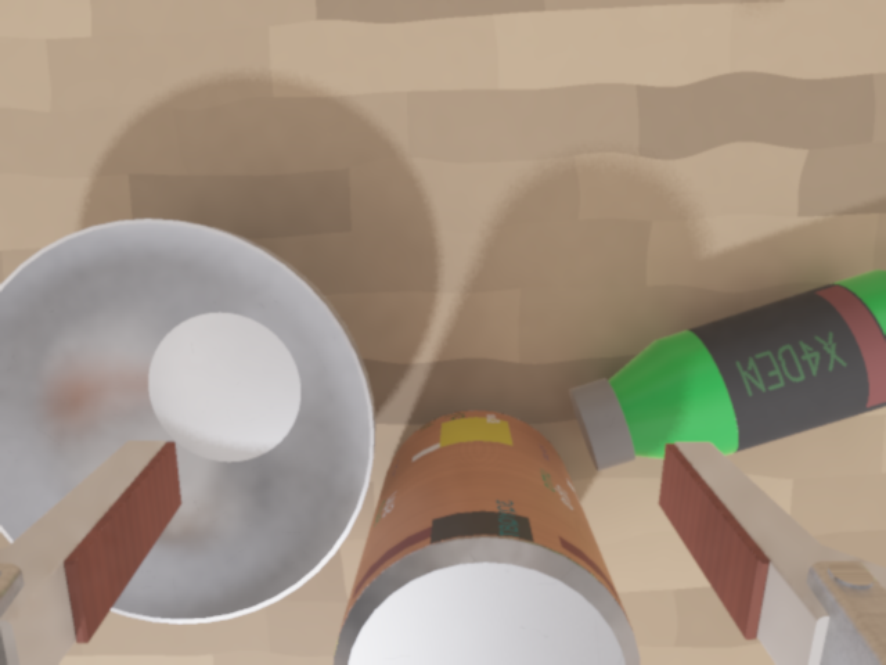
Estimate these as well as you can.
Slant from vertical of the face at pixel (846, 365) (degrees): 83°
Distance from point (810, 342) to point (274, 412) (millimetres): 189 mm
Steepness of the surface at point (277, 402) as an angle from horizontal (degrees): 0°
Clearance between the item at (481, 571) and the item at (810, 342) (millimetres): 10 mm
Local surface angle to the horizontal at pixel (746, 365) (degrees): 31°
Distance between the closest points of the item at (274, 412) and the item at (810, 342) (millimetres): 68 mm
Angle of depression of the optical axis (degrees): 80°
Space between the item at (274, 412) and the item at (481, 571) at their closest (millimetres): 5 mm
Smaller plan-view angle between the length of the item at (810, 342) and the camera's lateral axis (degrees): 19°
